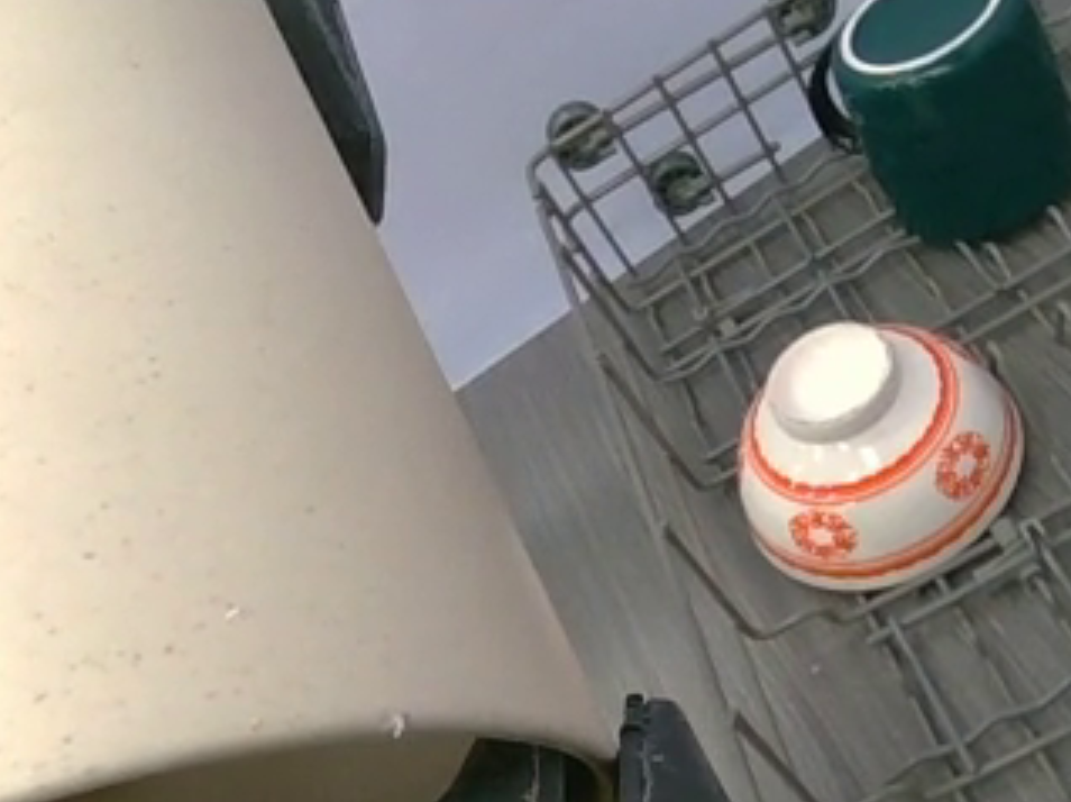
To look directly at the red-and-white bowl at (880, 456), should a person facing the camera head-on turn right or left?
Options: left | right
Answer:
left
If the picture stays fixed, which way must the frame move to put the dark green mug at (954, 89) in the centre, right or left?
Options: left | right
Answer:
right
